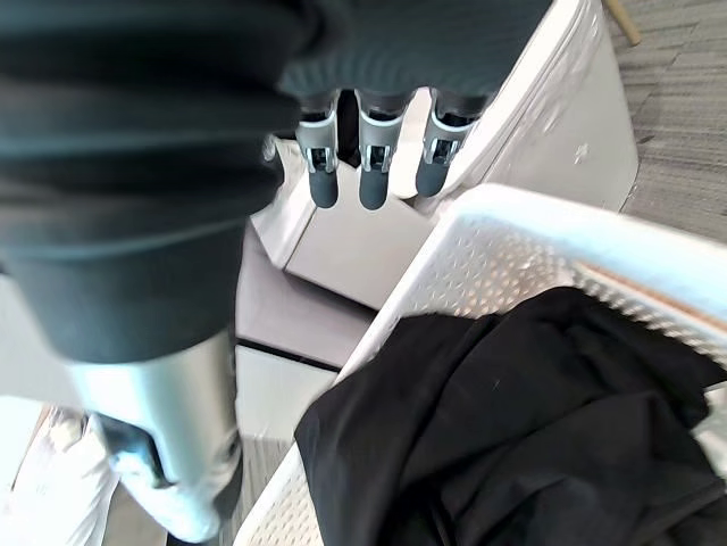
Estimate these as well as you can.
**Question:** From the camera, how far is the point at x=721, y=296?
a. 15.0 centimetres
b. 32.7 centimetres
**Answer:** a. 15.0 centimetres

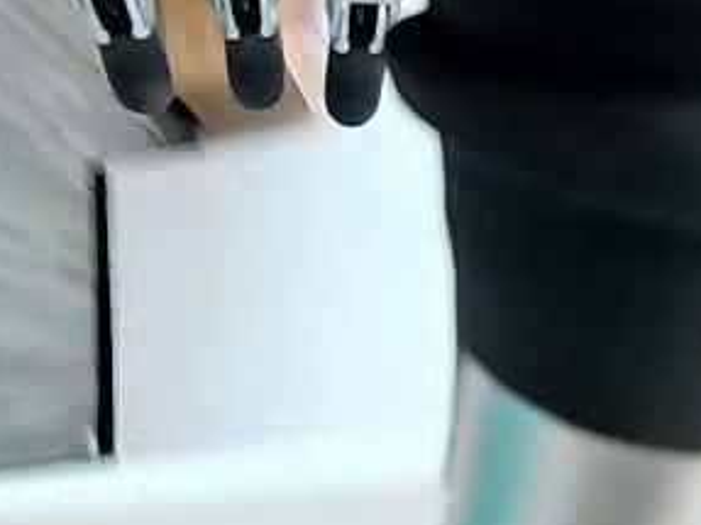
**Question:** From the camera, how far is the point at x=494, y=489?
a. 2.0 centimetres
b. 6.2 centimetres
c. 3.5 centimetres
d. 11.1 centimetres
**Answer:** d. 11.1 centimetres

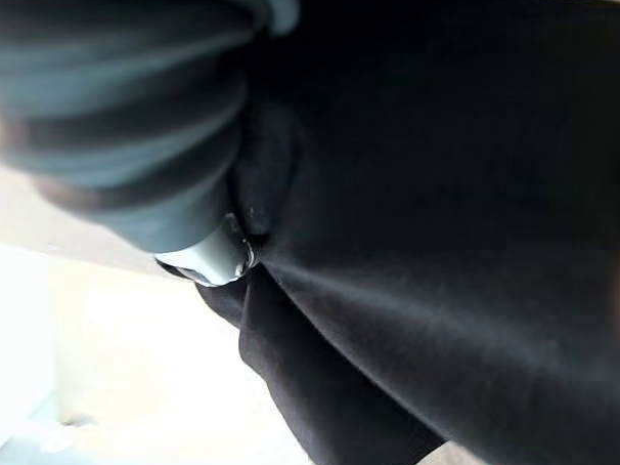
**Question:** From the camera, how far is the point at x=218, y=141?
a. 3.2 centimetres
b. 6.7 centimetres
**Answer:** b. 6.7 centimetres

